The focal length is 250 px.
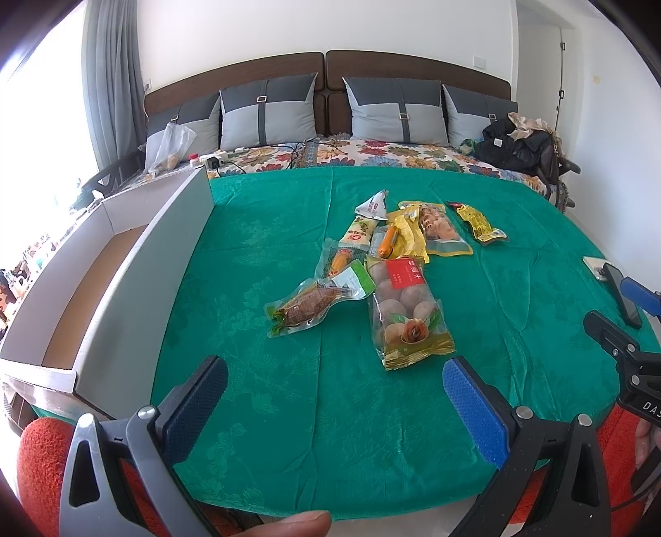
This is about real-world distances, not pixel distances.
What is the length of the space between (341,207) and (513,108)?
5.354 feet

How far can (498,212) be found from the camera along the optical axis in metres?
0.46

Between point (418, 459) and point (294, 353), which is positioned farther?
point (294, 353)

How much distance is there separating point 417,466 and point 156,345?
289 millimetres

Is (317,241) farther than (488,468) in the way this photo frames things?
Yes

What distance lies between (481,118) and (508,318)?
4.777ft

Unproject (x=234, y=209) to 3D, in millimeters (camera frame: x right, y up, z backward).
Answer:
(-203, 153, -479)

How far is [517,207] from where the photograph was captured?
487 millimetres

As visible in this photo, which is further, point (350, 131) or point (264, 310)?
point (350, 131)

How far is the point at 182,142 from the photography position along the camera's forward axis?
3.533 ft

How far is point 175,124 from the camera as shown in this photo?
1.05m

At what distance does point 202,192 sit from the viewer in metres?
0.43

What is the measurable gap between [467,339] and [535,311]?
0.13m

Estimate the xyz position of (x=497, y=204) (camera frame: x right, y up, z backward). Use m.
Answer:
(0.390, 0.189, -0.492)

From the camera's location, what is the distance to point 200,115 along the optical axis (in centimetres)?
108.5

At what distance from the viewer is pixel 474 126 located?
1.10 m

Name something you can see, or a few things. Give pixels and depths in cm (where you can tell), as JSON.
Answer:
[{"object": "grey curtain", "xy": [116, 74]}, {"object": "wide bed", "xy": [331, 413], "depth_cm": 19.7}, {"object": "grey pillows", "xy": [269, 112], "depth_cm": 109.2}]

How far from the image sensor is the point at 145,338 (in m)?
0.21
